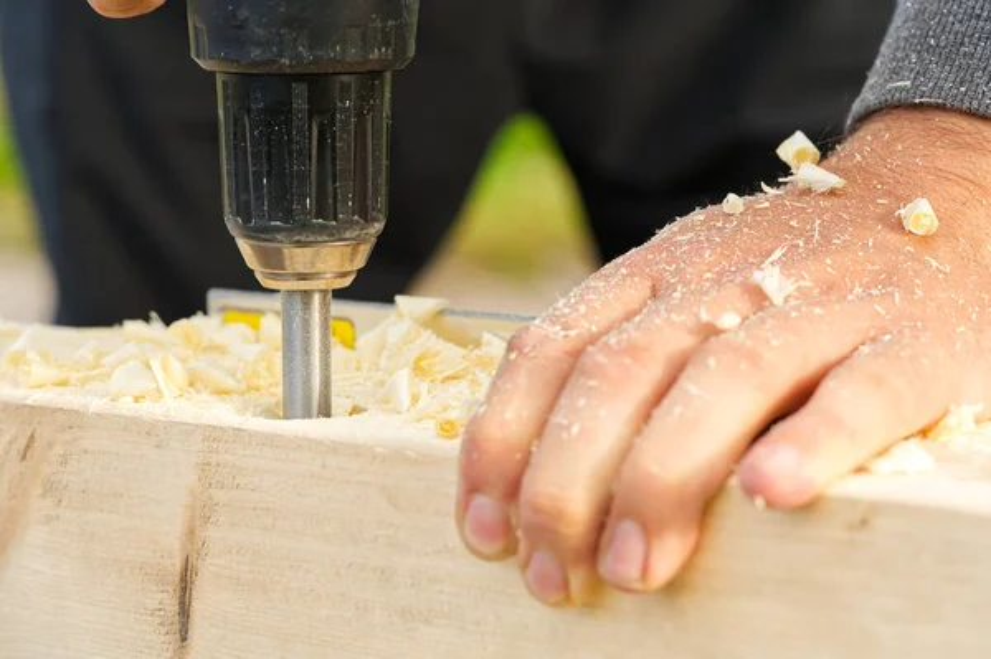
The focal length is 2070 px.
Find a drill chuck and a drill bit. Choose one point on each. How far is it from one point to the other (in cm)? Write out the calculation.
Drill chuck: at (304, 174), depth ≈ 46.3 cm
Drill bit: at (306, 354), depth ≈ 49.8 cm
Difference across the image ≈ 4.1 cm
Depth difference = 49.8 - 46.3 = 3.5 cm
Total distance = sqrt(difference across the image^2 + depth difference^2) = sqrt(4.1^2 + 3.5^2) = 5.4 cm
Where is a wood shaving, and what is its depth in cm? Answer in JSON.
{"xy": [902, 459], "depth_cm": 43.0}
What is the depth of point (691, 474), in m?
0.41
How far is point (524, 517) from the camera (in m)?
0.42
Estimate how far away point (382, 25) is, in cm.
45.6
